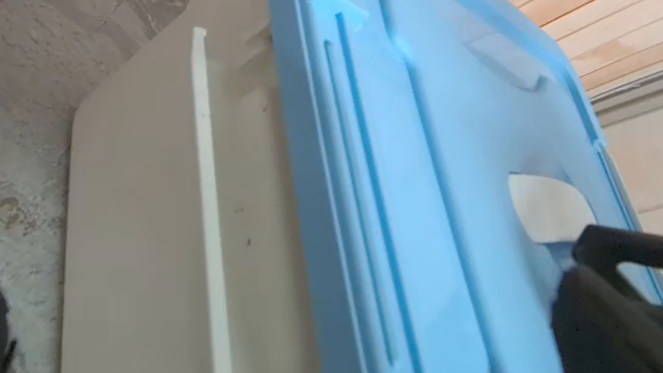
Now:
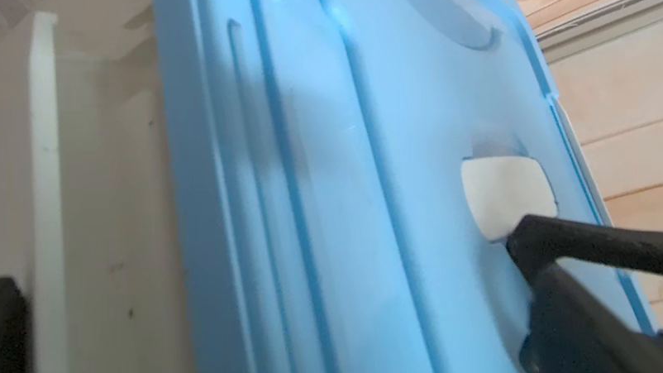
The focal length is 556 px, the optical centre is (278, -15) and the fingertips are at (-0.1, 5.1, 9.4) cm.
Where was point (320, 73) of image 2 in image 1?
[388, 85]
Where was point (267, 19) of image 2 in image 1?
[350, 42]
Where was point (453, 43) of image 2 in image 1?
[502, 81]
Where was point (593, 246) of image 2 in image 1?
[650, 251]
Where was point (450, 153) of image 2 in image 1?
[497, 165]
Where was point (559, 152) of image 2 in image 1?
[603, 187]
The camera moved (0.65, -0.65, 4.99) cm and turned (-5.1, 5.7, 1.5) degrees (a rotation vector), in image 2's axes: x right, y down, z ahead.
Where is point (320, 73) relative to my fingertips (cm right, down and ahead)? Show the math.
Same point in image 1: (388, 85)
Lens distortion: small, but non-square pixels can throw off triangulation
Depth by eye ≈ 13.0 cm
Right of the camera ≈ 1.0 cm
Down from the camera ≈ 1.9 cm
From the fingertips = (right, down, depth) − fingertips = (1.0, 1.9, 13.0) − (-0.1, 5.1, 9.4) = (1.1, -3.2, 3.6) cm
If I closed now, would that point be between the fingertips? no
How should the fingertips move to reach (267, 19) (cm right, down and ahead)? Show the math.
Same point in image 1: (350, 42)
Lens distortion: small, but non-square pixels can throw off triangulation
Depth by eye ≈ 12.0 cm
Right of the camera = (x − centre x) × depth ÷ focal length = (267 − 278) × 12.0 ÷ 556 = -0.2 cm
Down from the camera = (y − centre y) × depth ÷ focal length = (19 − (-15)) × 12.0 ÷ 556 = 0.7 cm
From the fingertips = (right, down, depth) − fingertips = (-0.2, 0.7, 12.0) − (-0.1, 5.1, 9.4) = (-0.1, -4.4, 2.6) cm
If I closed now, would that point be between the fingertips? no
